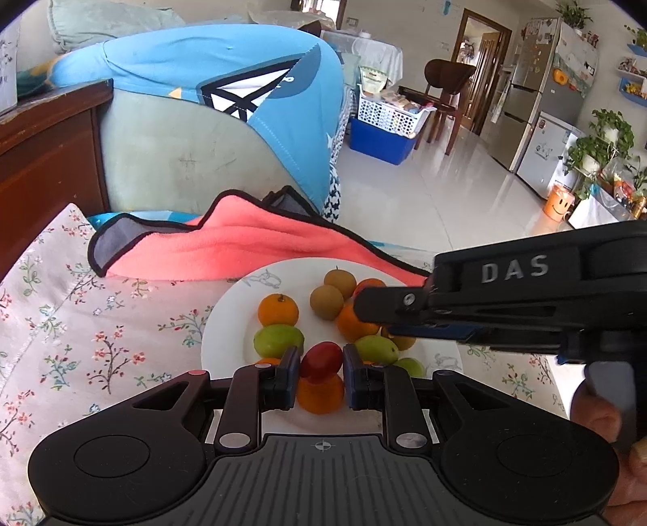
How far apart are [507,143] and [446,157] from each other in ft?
3.44

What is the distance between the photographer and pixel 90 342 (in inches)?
7.45

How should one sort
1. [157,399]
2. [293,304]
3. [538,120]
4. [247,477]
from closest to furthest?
[247,477], [157,399], [293,304], [538,120]

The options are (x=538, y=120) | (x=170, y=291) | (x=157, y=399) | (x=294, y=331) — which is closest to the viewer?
(x=157, y=399)

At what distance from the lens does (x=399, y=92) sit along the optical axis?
2.30 metres

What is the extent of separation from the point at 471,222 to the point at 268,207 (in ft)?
4.16

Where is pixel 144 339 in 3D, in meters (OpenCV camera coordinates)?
(-0.143, 0.048, 0.208)

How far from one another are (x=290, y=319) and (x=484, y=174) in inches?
94.95

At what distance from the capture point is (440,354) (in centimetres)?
23.5

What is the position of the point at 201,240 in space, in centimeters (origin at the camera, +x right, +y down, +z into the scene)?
(-11.4, -3.7, 26.3)

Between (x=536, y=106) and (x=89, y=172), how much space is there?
316.3 centimetres

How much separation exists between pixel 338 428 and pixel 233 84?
33.3 centimetres

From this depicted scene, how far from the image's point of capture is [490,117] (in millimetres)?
2879

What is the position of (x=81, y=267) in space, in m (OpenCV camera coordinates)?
(-0.261, -0.013, 0.246)

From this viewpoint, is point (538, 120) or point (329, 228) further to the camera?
point (538, 120)

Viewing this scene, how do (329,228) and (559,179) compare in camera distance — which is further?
(559,179)

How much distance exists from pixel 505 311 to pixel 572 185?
9.096ft

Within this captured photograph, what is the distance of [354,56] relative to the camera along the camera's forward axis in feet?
4.78

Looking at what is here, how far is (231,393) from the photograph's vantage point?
0.08 m

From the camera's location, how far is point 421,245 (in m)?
1.04

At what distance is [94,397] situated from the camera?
6.22 inches

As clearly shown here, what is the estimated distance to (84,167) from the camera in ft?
0.89

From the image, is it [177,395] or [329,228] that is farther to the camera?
[329,228]
